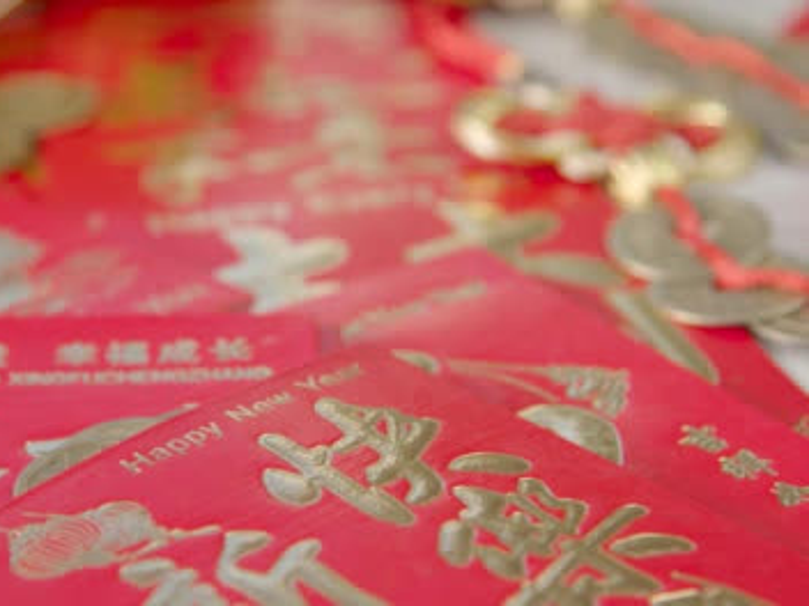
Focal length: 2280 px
- Give me a length estimate for the gold coin at (674,255).
- 0.024 metres
- What's the depth of the gold coin at (674,255) in this frame?
- 0.332 metres
